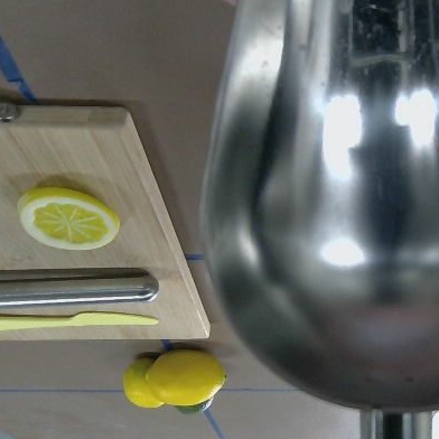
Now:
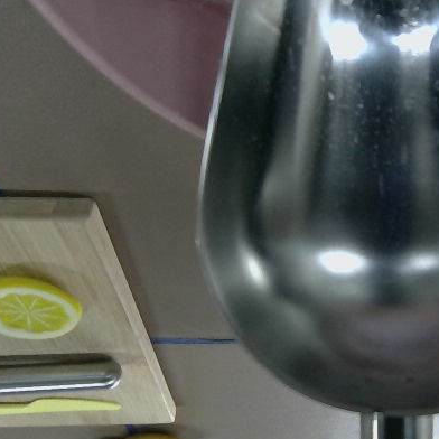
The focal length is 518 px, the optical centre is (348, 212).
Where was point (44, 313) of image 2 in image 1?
[83, 223]
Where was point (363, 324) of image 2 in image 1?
moved
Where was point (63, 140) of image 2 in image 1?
[95, 44]
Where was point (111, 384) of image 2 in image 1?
[149, 297]
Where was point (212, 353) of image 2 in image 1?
hidden
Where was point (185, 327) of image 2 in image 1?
hidden
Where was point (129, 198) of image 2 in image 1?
[162, 107]
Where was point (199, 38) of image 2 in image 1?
out of view
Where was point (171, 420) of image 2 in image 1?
[206, 336]
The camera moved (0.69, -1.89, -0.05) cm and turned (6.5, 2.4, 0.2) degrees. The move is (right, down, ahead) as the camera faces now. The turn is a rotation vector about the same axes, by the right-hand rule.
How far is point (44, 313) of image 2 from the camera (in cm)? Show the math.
Same point in image 1: (83, 223)
Lens distortion: small
With the camera's turn undone = (83, 223) rotated by (-6.5, -2.4, -0.2) degrees = (53, 284)
Parallax in y = 284 − 313 = -29 px
Pixels from centre = 284 − 212 = 72 px
Depth = (focal length × move down − pixels from centre × move ahead) / parallax = (518 × (-1.89) − 72 × (-0.05)) / (-29) = (-979.02 − (-3.6)) / (-29) = -975.42 / (-29) = 33.6 cm
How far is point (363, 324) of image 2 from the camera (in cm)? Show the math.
Same point in image 1: it moved, so can't triangulate
Depth ≈ 12.7 cm
